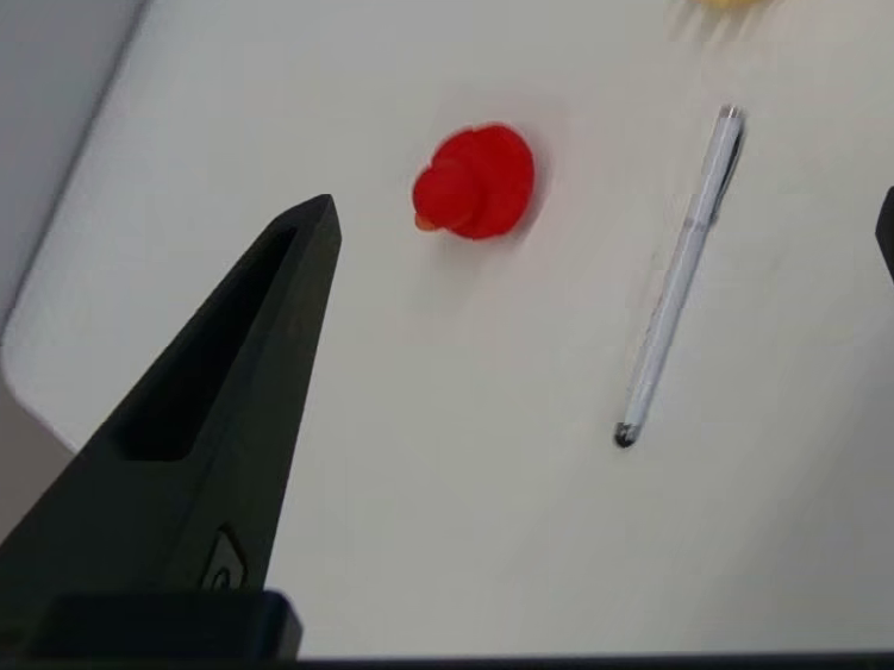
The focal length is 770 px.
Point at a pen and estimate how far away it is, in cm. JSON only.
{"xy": [720, 160], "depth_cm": 29.6}
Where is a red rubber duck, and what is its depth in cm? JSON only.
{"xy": [471, 192], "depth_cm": 30.0}
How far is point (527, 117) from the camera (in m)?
0.328
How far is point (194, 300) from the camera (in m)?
0.391
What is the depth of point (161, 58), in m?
0.400
